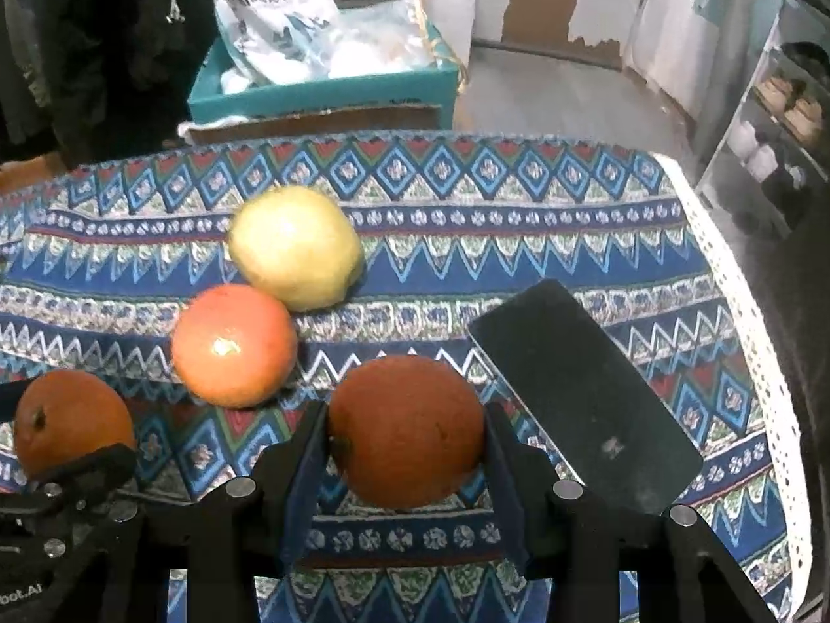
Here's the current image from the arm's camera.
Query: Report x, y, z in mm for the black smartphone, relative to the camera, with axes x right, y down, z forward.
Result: (90, 31, 218)
